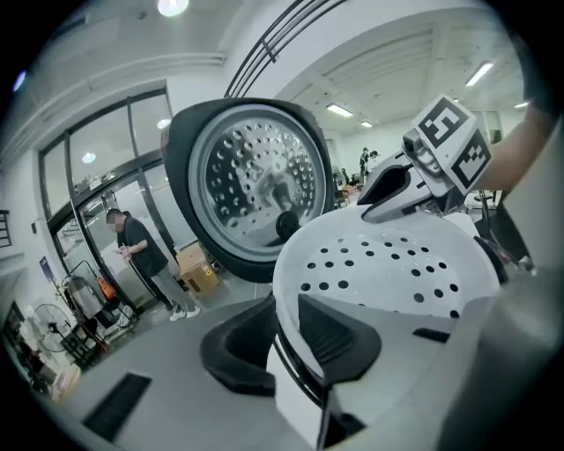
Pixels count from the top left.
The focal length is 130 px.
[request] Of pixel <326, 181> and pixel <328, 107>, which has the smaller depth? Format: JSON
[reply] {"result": "pixel <326, 181>"}
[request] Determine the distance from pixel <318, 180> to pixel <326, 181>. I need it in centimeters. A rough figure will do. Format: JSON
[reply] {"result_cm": 2}
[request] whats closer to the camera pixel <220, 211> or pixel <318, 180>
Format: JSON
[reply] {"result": "pixel <220, 211>"}
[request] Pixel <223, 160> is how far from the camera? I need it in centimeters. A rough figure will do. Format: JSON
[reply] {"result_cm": 14}
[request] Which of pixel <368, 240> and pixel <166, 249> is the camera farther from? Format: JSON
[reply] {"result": "pixel <166, 249>"}
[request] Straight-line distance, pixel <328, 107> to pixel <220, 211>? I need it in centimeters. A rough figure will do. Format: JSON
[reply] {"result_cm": 316}
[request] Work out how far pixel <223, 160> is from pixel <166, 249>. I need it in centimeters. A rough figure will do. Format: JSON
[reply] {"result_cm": 305}
